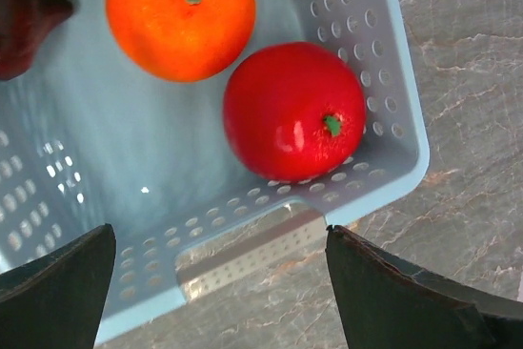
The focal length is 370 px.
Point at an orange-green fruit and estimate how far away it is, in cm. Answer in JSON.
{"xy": [180, 12], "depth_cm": 17.0}
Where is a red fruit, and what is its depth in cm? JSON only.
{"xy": [294, 105], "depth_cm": 18.4}
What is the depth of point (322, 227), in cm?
18.6
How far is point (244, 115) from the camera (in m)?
0.197
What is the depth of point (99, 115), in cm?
22.7
